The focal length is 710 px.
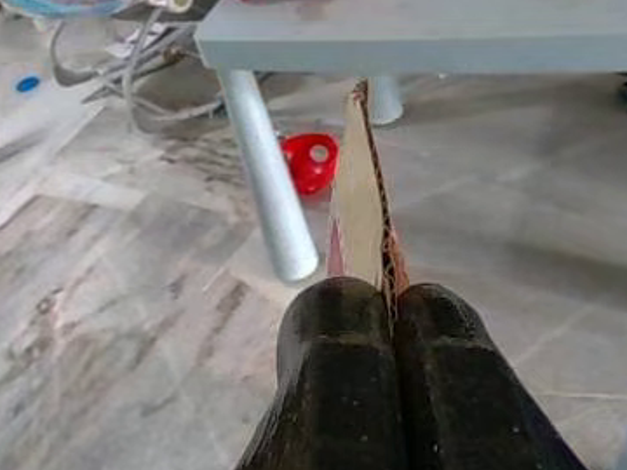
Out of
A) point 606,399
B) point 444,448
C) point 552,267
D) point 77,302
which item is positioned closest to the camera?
point 444,448

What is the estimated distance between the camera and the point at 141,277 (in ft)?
4.31

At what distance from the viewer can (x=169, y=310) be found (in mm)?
1237

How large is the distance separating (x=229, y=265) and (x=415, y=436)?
4.012 feet

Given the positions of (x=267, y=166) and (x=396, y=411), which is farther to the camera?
(x=267, y=166)

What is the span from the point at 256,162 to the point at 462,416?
986 mm

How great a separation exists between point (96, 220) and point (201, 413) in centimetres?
57.9

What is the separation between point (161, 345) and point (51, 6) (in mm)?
792

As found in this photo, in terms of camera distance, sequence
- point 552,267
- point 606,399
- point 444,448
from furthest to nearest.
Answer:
point 552,267 → point 606,399 → point 444,448

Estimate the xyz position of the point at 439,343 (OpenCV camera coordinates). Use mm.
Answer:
(13, 12, 75)

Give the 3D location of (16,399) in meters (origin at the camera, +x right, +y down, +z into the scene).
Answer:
(-0.495, 0.275, 1.183)

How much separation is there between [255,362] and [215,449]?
0.15m

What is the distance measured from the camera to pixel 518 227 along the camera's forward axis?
1.16 m

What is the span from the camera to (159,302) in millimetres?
1259

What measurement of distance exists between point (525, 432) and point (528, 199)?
1.19 metres

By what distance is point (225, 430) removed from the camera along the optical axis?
3.396ft

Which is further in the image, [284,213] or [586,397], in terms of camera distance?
[284,213]

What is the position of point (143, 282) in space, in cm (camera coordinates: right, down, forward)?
(-31.1, 8.9, 130.5)

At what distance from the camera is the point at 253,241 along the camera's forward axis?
1306mm

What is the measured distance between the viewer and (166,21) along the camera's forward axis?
1.55m

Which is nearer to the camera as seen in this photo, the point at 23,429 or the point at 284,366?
the point at 284,366

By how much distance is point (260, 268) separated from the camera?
4.110 ft

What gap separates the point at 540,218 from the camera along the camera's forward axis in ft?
3.83
